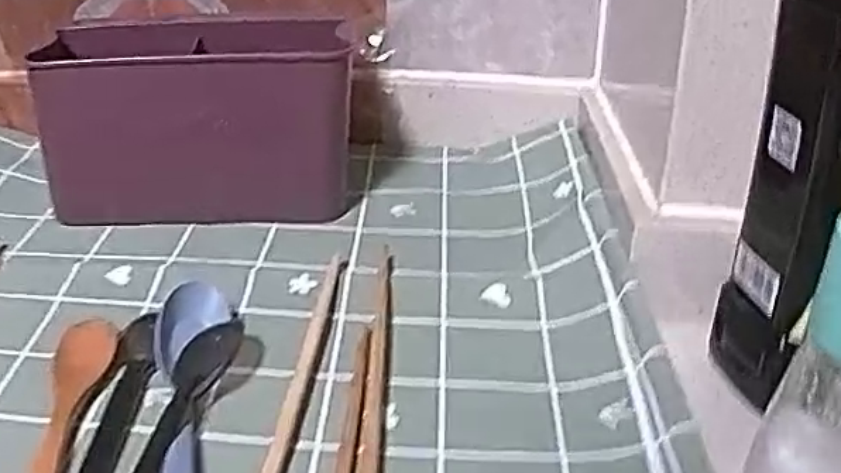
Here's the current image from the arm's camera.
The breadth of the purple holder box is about 18 centimeters.
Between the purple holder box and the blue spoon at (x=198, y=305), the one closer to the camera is the blue spoon.
